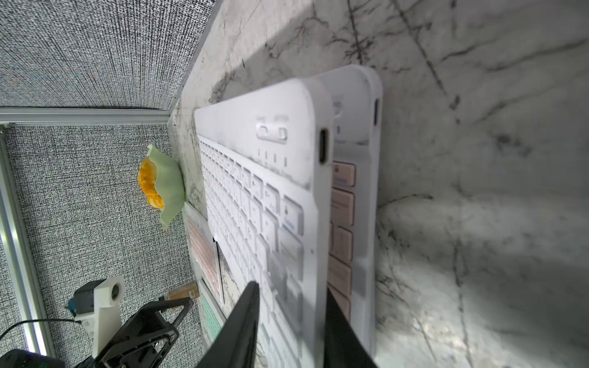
Input: Depth-wise, the spot at x=442, y=68 or the spot at x=244, y=158: which comes first? Answer in a sentence.
Output: Checking the spot at x=442, y=68 against the spot at x=244, y=158, the one with less depth is the spot at x=442, y=68.
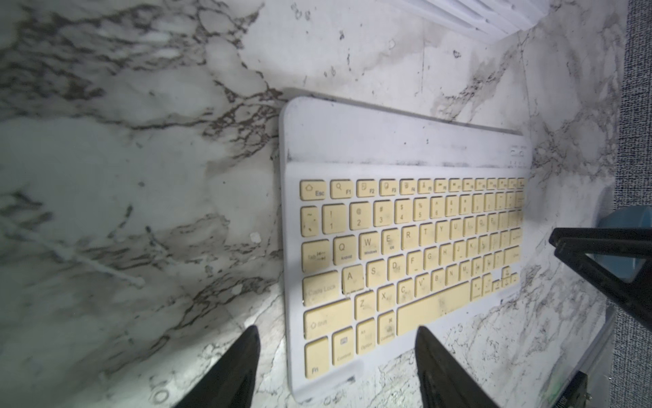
Input: Depth-wise, the yellow keypad at x=405, y=148 or the spot at x=271, y=332: which comes first? Answer in a sentence.
Output: Checking the yellow keypad at x=405, y=148 against the spot at x=271, y=332, the one with less depth is the spot at x=271, y=332.
